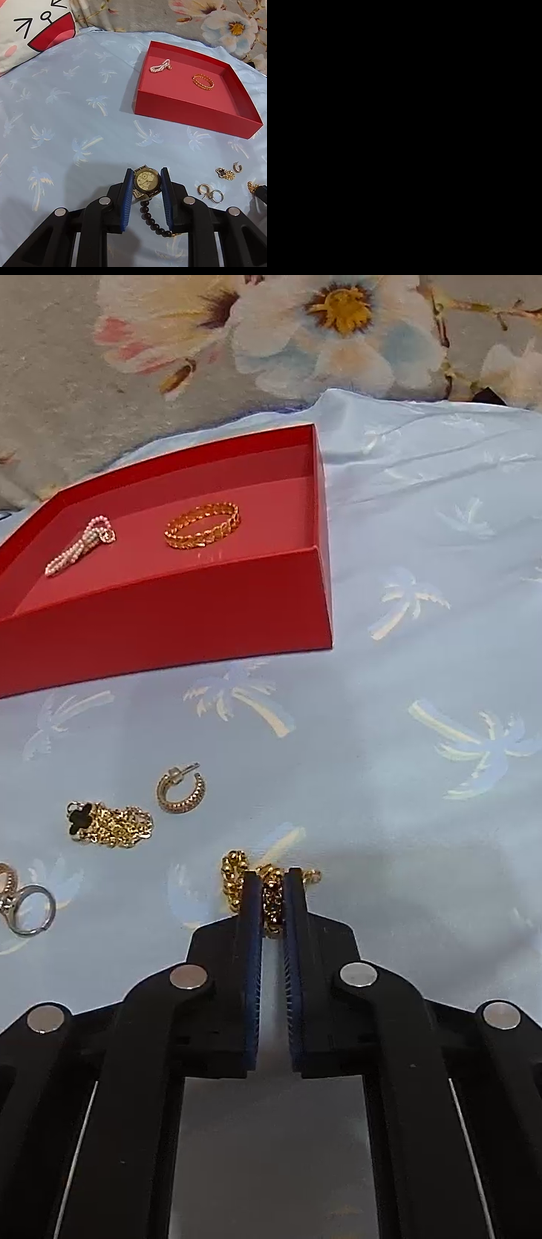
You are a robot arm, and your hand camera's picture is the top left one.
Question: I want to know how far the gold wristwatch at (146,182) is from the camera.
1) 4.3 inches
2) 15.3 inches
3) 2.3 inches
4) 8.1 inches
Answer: 1) 4.3 inches

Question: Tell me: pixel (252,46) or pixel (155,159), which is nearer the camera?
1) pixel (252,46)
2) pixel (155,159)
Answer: 2) pixel (155,159)

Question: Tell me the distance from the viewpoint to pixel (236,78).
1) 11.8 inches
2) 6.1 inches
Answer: 1) 11.8 inches

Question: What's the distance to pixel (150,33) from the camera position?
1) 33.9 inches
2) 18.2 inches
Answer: 2) 18.2 inches

